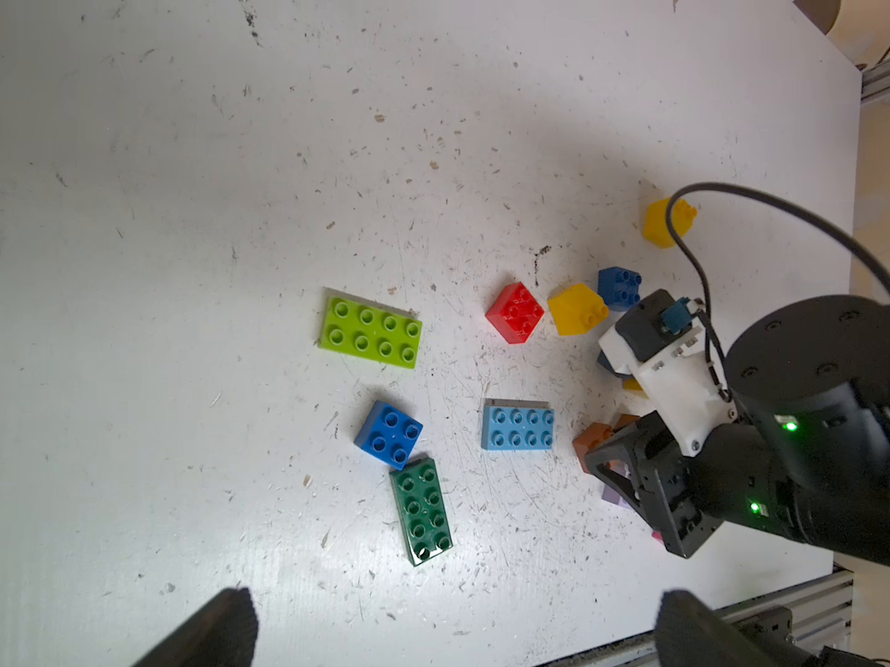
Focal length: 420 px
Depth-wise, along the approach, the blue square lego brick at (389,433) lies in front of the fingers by 162 mm.
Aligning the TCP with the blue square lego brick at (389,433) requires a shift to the left.
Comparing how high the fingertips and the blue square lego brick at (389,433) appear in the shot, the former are lower.
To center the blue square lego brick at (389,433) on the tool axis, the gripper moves 42 mm left and 64 mm down.
